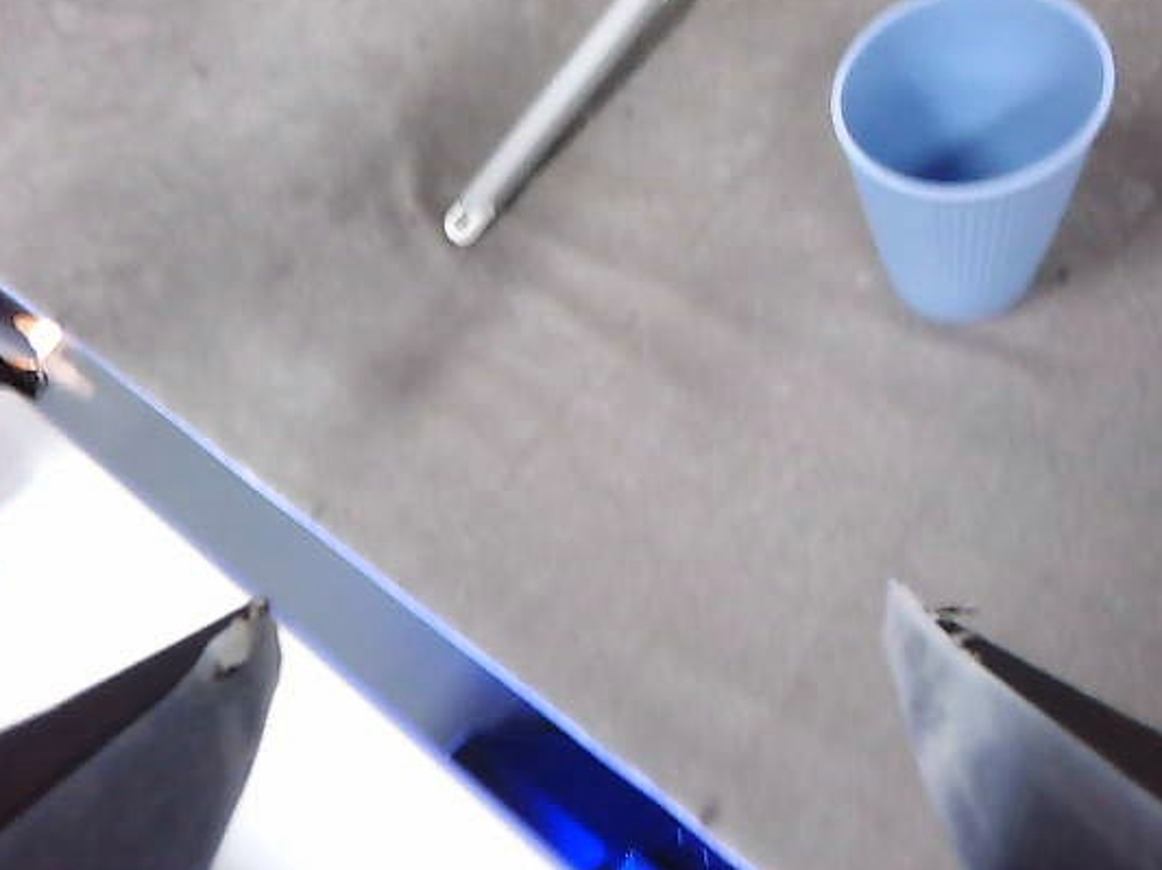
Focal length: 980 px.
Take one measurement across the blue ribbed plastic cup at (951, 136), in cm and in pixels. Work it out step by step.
True span ≈ 8.0 cm
Edges: (836, 86), (1074, 190)
Span in the image = sqrt((1074 - 836)^2 + (190 - 86)^2) = 260 px
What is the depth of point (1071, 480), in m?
0.36
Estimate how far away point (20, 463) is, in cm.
51.7
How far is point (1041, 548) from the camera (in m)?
0.35
